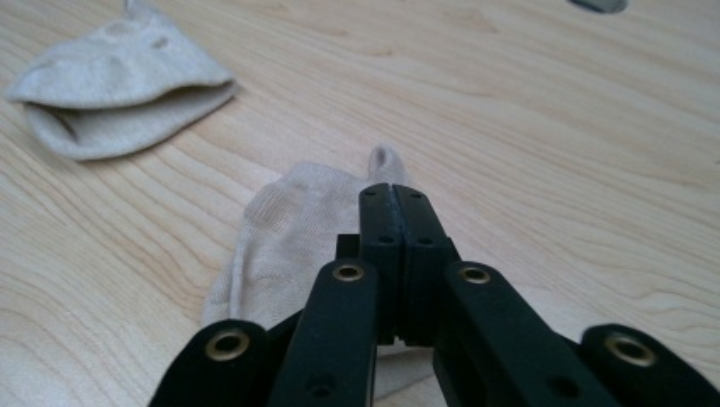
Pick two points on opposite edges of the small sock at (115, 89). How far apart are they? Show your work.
Real size: about 8.3 cm
Opposite edges: (38, 138), (190, 42)
Size in the image = sqrt((190 - 38)^2 + (138 - 42)^2) = 180 px
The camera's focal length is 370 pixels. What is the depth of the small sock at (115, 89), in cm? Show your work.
Distance from the camera = focal length * real size / size in the image = 370 * 8.3 / 180 = 17.1 cm
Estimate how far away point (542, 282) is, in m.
0.151
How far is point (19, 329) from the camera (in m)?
0.131
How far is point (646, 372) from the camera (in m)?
0.053
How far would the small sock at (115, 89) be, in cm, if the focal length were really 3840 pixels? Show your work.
Distance from the camera = focal length * real size / size in the image = 3840 * 8.3 / 180 = 177.1 cm
